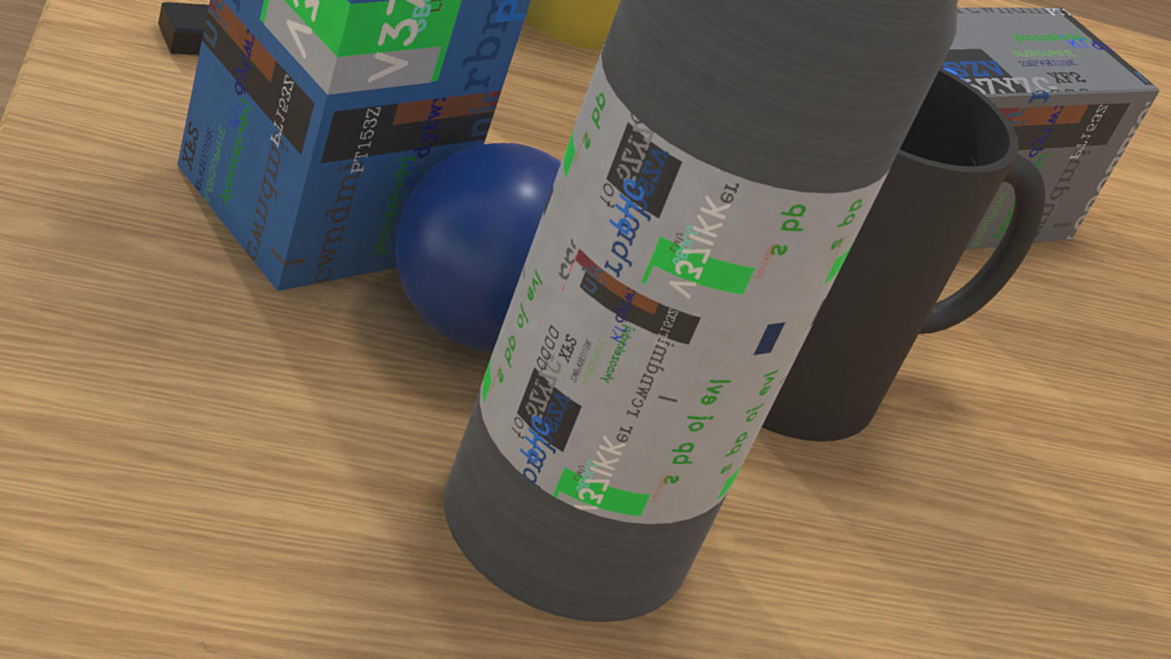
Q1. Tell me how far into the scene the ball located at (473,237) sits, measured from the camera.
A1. roughly 20.2 inches

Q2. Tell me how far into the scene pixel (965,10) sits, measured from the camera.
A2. roughly 27.4 inches

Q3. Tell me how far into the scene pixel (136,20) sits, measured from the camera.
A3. roughly 25.5 inches

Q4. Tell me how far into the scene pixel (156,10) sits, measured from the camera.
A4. roughly 25.9 inches

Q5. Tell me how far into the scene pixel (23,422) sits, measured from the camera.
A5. roughly 18.6 inches

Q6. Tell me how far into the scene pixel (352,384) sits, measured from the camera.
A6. roughly 20.7 inches

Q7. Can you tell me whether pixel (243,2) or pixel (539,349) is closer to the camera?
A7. pixel (539,349)

